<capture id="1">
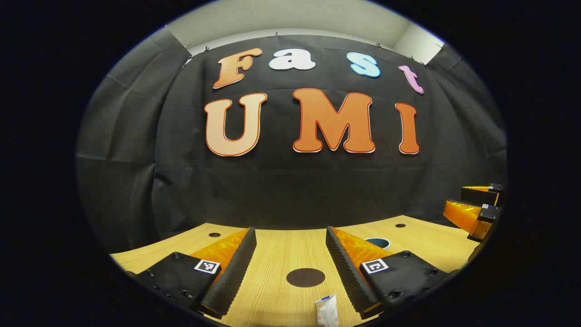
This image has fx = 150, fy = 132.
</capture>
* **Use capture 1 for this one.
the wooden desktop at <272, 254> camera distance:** 38.2 centimetres
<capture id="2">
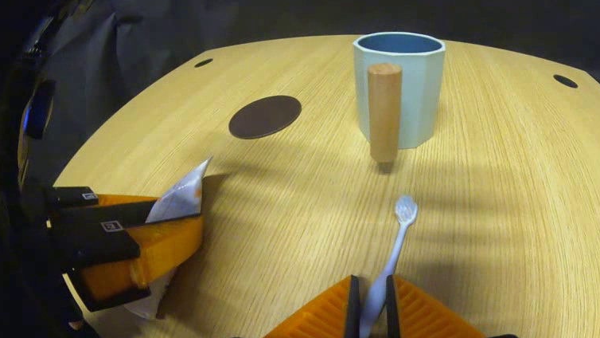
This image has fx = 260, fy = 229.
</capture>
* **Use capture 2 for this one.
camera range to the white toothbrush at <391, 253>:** 15.0 centimetres
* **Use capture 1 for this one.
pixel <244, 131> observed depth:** 59.0 centimetres
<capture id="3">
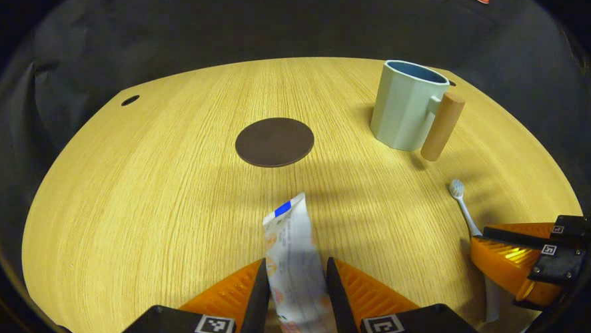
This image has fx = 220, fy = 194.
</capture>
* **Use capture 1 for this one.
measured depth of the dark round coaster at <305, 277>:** 25.2 centimetres
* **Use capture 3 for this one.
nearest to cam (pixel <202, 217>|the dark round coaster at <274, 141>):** pixel <202, 217>
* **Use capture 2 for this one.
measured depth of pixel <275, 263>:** 16.9 centimetres
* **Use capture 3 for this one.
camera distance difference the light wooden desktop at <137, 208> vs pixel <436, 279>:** 5.5 centimetres
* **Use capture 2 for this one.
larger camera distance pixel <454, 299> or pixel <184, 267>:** pixel <184, 267>
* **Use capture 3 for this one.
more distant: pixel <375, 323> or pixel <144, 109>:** pixel <144, 109>
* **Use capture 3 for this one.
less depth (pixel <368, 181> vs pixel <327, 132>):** pixel <368, 181>
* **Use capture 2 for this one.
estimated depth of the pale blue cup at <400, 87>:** 14.2 centimetres
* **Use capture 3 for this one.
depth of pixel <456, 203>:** 17.6 centimetres
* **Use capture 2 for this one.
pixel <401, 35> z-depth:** 19.2 centimetres
